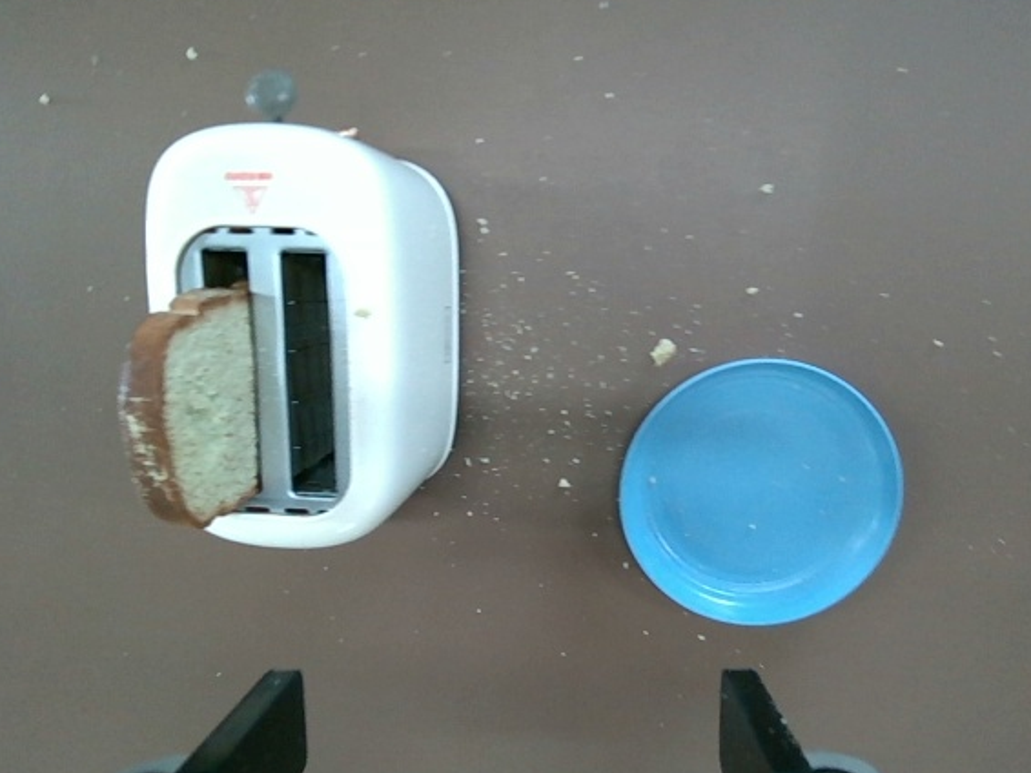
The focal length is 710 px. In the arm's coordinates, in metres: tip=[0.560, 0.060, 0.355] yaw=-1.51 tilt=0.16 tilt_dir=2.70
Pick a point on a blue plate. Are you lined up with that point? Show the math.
Blue plate: pixel (764, 489)
Where the gripper would land: (583, 390)
Gap right in the image ≈ 0.132 m
Gap up in the image ≈ -0.072 m
Image right, in the arm's axes = (cos(yaw), sin(yaw)) = (cos(-1.51), sin(-1.51)) = (0.061, -0.998)
Image up, in the arm's axes = (-sin(yaw), cos(yaw)) = (0.998, 0.061)
Move = gap right × image right + gap up × image up = 0.132 × (0.061, -0.998) + (-0.072) × (0.998, 0.061) = (-0.064, -0.136) m
Target = tip + move = (0.560, 0.060) + (-0.064, -0.136) = (0.496, -0.076) m
Length of the move = √((-0.064)² + (-0.136)²) = 0.150 m
Lined up (within 0.02 m)? 0.150 ≥ 0.02, so no
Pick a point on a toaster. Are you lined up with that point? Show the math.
Toaster: pixel (392, 301)
Where the gripper would land: (583, 390)
Gap right in the image ≈ -0.091 m
Gap up in the image ≈ 0.077 m
Image right, in the arm's axes = (cos(yaw), sin(yaw)) = (cos(-1.51), sin(-1.51)) = (0.061, -0.998)
Image up, in the arm's axes = (-sin(yaw), cos(yaw)) = (0.998, 0.061)
Move = gap right × image right + gap up × image up = -0.091 × (0.061, -0.998) + 0.077 × (0.998, 0.061) = (0.071, 0.096) m
Target = tip + move = (0.560, 0.060) + (0.071, 0.096) = (0.631, 0.156) m
Length of the move = √(0.071² + 0.096²) = 0.119 m
Lined up (within 0.02 m)? 0.119 ≥ 0.02, so no
